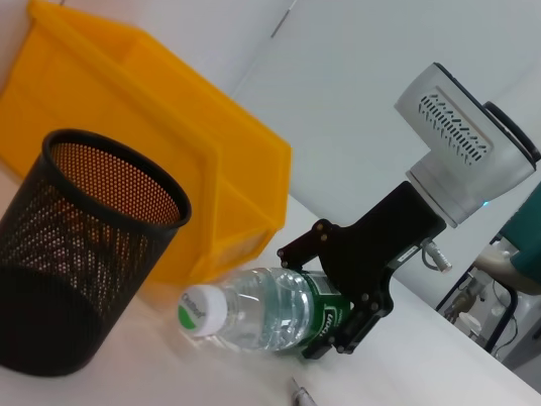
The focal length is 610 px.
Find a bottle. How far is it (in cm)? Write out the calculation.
Position in the image: (264, 309)
Edges: (261, 351), (267, 268)
Size in the image = sqrt((267 - 261)**2 + (351 - 268)**2) = 83 px
Real size ~ 5.7 cm
Depth = focal length * real size / size in the image = 610 * 5.7 / 83 = 41.9 cm
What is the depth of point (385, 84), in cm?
81.3
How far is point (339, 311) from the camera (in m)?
0.473
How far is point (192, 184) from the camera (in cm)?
40.7
